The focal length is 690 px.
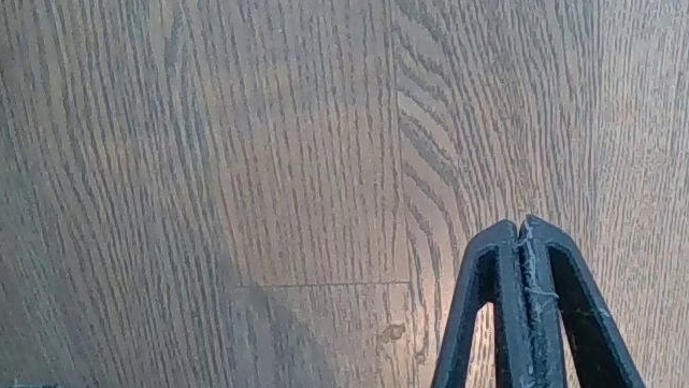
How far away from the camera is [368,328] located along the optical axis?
0.49 metres

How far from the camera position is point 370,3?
425 mm

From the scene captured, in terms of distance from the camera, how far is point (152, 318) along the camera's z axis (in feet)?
1.71

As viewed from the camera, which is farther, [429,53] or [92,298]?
[92,298]

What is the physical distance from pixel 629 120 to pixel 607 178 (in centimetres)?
3.9

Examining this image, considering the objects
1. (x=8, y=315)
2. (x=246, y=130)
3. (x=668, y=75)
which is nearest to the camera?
(x=668, y=75)

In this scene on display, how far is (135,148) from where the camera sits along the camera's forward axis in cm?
48.1

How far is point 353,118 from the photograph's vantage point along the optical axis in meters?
0.45

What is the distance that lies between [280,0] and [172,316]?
0.23 metres

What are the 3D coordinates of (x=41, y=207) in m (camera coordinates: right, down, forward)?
(-0.200, 0.012, 0.507)

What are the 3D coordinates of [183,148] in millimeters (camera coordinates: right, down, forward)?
(-101, -27, 475)

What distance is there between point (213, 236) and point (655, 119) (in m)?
0.30

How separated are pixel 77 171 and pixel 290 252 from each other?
14.6 centimetres

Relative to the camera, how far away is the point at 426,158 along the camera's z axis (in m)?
0.45

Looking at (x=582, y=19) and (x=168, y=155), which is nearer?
(x=582, y=19)

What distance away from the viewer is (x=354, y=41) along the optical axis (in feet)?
1.42

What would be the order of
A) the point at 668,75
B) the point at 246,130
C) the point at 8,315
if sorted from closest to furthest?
1. the point at 668,75
2. the point at 246,130
3. the point at 8,315

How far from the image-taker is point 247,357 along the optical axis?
517mm

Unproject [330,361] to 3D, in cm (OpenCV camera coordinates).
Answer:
(-1.0, 12.3, 50.5)

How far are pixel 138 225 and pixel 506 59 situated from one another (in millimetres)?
269

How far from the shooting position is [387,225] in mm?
465

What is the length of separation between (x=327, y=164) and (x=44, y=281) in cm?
22.4

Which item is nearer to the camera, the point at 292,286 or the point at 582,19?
the point at 582,19
